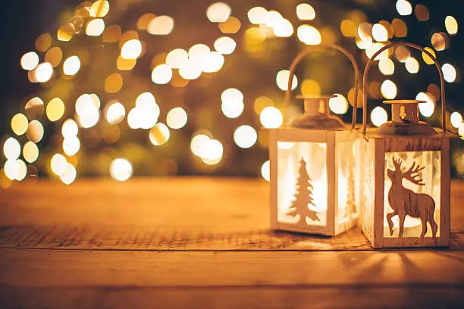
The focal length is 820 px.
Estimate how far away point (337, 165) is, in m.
0.71
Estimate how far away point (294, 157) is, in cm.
72.9
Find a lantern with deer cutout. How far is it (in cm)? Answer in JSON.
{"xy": [406, 174], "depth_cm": 67.0}
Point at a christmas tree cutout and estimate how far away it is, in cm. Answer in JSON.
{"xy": [303, 197], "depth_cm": 72.1}
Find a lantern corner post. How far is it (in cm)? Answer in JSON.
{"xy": [445, 194], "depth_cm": 67.5}
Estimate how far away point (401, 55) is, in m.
0.89
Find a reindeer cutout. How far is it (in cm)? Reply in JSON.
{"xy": [409, 200], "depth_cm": 66.9}
